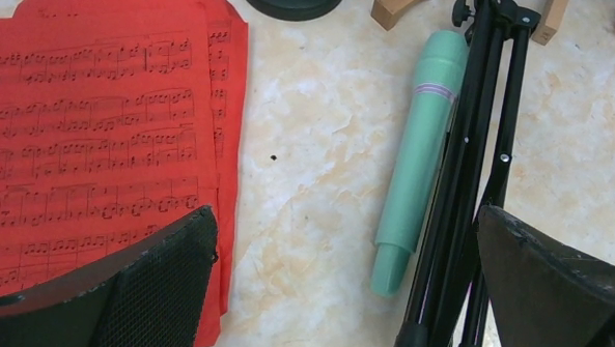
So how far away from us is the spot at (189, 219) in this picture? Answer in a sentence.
The spot at (189, 219) sits about 13.3 cm away.
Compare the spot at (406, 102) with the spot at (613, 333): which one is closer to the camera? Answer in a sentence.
The spot at (613, 333) is closer.
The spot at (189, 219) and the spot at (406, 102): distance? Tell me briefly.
Roughly 30.8 cm in a straight line.
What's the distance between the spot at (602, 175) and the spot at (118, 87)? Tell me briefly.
43.4 cm
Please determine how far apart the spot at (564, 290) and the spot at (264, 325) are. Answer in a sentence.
The distance is about 27.2 cm.
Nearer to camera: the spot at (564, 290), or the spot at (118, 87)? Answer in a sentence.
That's the spot at (564, 290).
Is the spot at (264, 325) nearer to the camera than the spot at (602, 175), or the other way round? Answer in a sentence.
It looks like the spot at (264, 325) is nearer.
